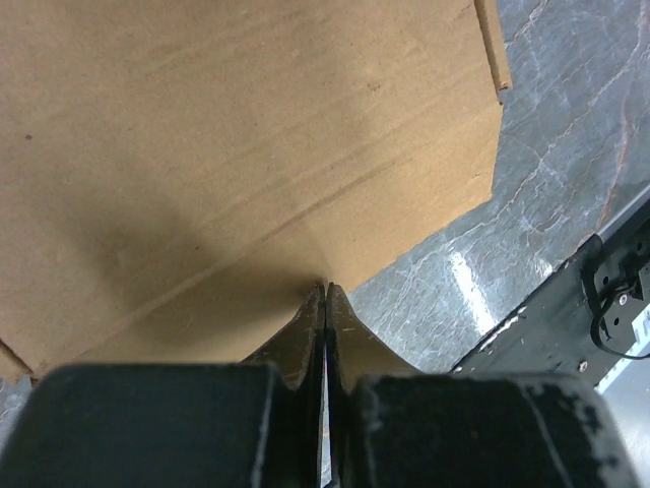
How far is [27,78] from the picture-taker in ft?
0.30

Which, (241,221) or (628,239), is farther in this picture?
(628,239)

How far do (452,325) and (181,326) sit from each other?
6.37 inches

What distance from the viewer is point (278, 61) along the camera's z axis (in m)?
0.11

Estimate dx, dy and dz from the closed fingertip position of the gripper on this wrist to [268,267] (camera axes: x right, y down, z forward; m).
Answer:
(-0.018, -0.012, -0.016)

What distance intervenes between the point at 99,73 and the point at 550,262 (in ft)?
0.87

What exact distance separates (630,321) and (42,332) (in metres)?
0.36

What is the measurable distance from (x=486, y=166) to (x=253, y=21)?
11.3cm

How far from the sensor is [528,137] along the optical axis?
229 mm

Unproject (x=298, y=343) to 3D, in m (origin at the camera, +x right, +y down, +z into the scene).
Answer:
(-0.008, 0.022, 0.091)

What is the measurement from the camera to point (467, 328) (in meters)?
0.24

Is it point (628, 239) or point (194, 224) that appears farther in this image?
point (628, 239)

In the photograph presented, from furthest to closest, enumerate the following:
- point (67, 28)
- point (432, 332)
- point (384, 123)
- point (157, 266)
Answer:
1. point (432, 332)
2. point (384, 123)
3. point (157, 266)
4. point (67, 28)

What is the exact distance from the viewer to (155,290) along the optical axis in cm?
11.6

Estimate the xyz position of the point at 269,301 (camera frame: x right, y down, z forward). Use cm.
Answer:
(-2.2, 2.0, 13.9)

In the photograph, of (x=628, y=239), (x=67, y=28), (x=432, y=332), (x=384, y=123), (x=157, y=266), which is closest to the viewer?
(x=67, y=28)

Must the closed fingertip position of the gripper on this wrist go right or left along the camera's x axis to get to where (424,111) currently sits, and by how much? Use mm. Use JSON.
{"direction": "right", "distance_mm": 35}

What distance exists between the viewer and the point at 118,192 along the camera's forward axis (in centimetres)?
10.5

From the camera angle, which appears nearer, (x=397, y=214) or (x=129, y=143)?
(x=129, y=143)

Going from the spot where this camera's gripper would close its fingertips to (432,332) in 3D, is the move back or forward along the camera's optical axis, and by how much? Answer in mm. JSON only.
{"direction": "forward", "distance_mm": 78}

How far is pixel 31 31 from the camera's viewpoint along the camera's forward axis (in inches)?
3.46

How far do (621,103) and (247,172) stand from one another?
0.27 m

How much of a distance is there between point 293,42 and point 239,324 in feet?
0.30

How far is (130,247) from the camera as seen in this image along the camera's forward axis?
11.0cm

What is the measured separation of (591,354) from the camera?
294 millimetres

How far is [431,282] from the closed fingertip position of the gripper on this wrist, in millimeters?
90

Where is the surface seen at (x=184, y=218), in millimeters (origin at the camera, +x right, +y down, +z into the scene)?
(-42, -8, 114)
